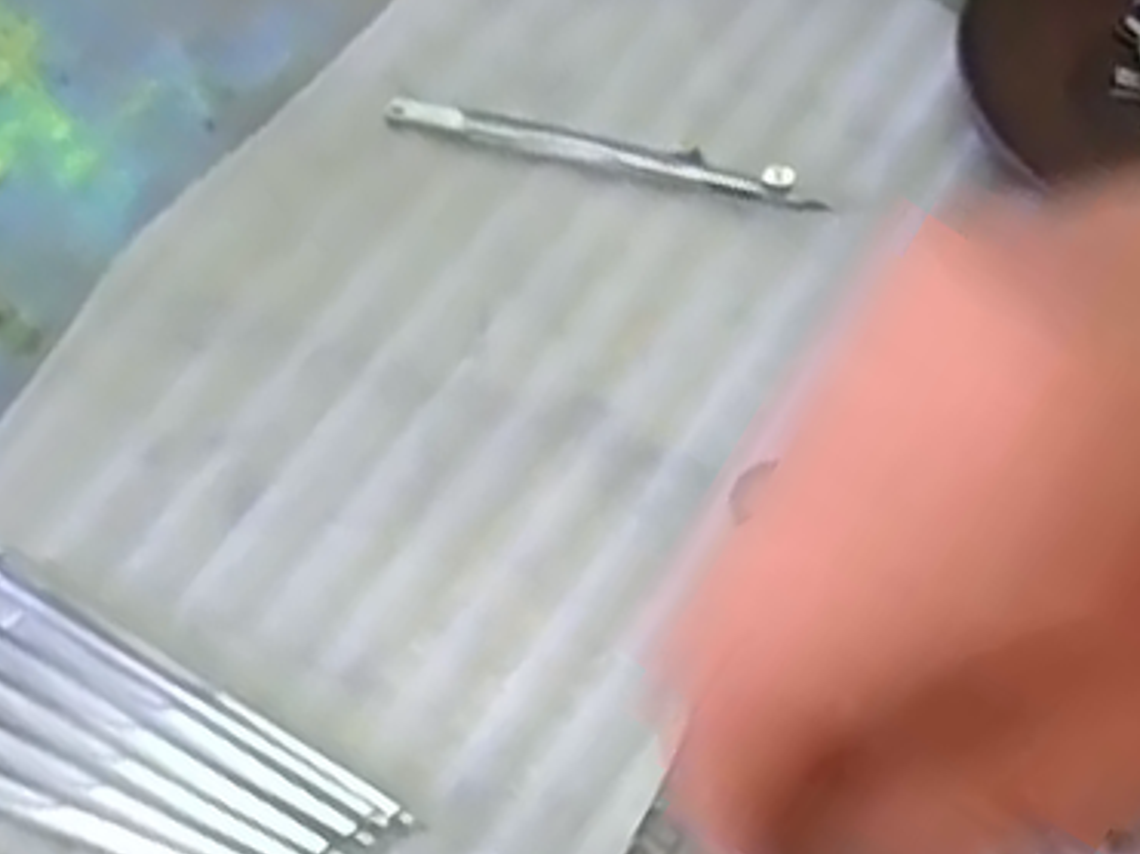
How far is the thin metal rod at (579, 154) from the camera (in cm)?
43.9
